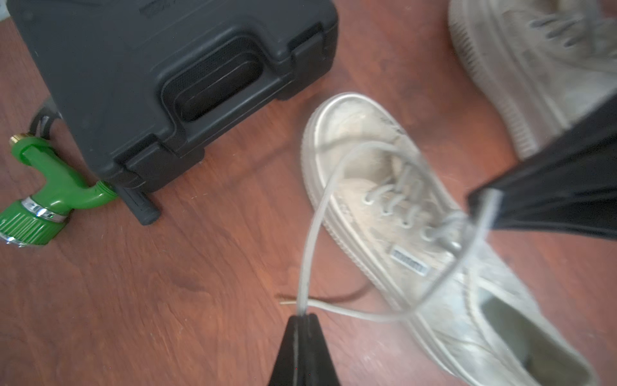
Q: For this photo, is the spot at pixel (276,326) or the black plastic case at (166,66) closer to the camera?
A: The black plastic case at (166,66) is closest.
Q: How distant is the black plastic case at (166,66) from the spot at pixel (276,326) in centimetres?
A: Just about 22.7 cm.
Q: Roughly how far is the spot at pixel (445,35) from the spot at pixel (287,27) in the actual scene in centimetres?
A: They're about 19.0 cm apart.
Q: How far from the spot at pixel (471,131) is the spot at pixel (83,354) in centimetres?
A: roughly 43.8 cm
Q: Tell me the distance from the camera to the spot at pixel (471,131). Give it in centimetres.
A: Maybe 22.4 cm.
